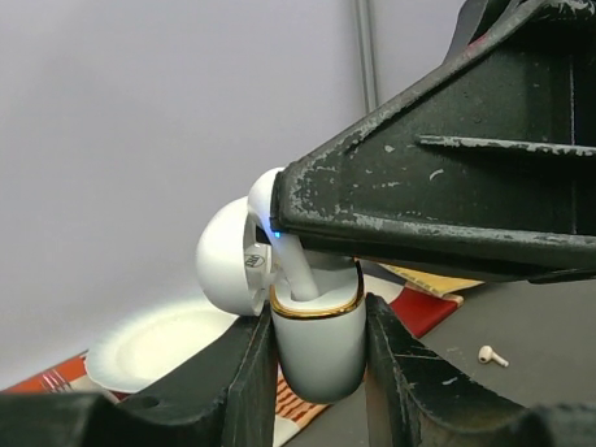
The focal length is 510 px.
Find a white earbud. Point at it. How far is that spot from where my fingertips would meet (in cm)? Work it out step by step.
Where the fingertips would meet: at (321, 308), depth ~ 14.9 cm
White earbud: at (316, 290), depth ~ 11.4 cm
Ahead = object depth - fingertip depth = 11.4 - 14.9 = -3.5 cm
Right of the fingertips ~ -0.1 cm
Down from the fingertips ~ -0.8 cm
Distance = sqrt(ahead**2 + right**2 + down**2) = sqrt((-3.5)**2 + (-0.1)**2 + (-0.8)**2) = 3.6 cm
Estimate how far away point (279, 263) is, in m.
0.117
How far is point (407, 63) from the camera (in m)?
0.928
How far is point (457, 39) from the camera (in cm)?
17.4
